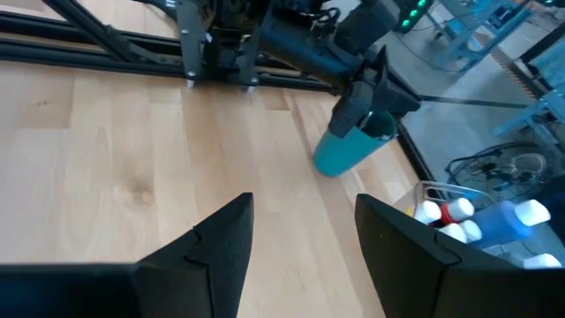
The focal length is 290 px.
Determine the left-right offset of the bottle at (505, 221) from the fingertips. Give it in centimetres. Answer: For the bottle at (505, 221): 27 centimetres to the right.
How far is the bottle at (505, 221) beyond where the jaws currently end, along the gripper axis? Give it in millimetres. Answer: About 214 millimetres, forward only.
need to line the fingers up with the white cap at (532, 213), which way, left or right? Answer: Right, I think.
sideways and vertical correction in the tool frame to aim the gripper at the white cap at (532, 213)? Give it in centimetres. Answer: The sideways and vertical offset from the gripper's axis to the white cap at (532, 213) is 30 centimetres to the right and 13 centimetres down.
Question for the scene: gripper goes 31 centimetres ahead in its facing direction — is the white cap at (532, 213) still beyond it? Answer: no
